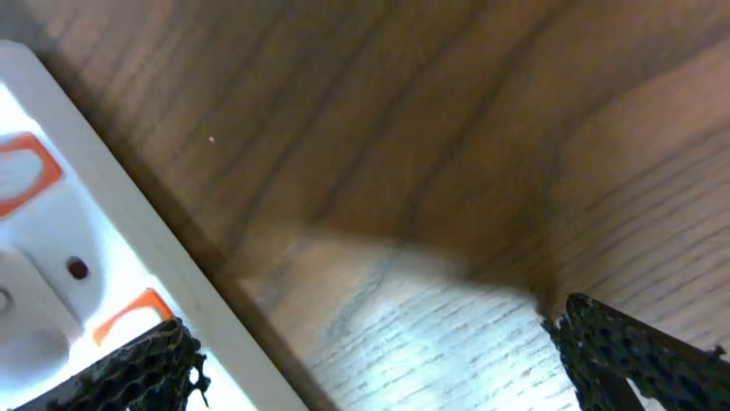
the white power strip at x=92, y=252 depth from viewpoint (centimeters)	10
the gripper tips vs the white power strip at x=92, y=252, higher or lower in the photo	lower
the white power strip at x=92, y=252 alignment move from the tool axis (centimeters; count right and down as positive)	[-7, -2]
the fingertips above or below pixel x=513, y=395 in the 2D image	above
